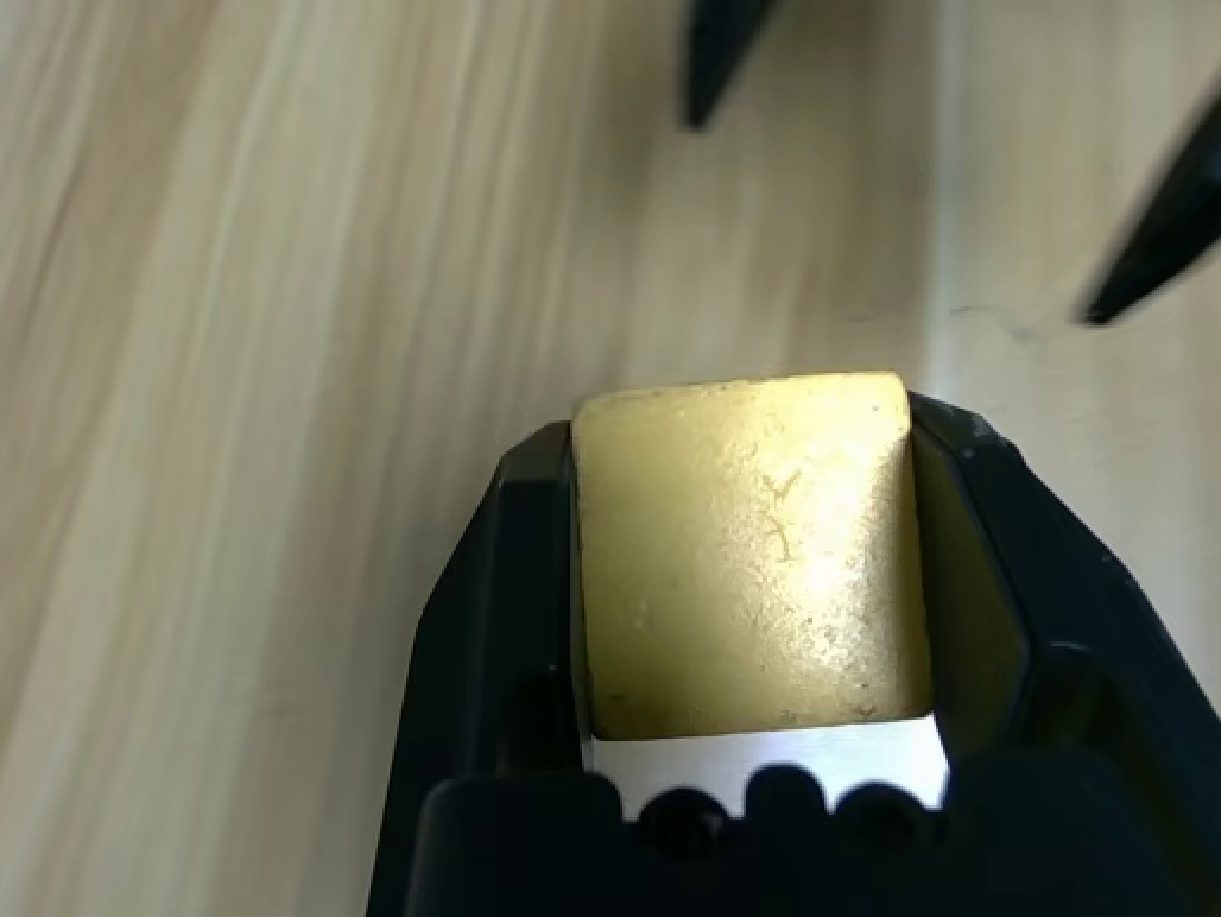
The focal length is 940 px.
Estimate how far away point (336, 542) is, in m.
0.241
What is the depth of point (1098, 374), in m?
0.248
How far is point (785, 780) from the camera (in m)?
0.064
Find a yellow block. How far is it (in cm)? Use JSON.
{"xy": [754, 602], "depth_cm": 10.5}
